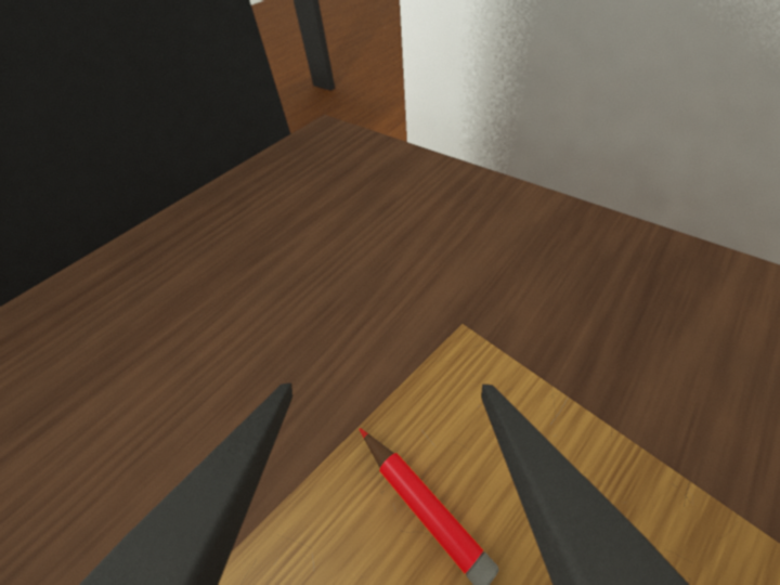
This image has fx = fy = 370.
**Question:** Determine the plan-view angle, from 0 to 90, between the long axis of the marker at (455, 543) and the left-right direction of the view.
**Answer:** approximately 48°

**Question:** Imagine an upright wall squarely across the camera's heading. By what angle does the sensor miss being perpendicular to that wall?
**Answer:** approximately 39°

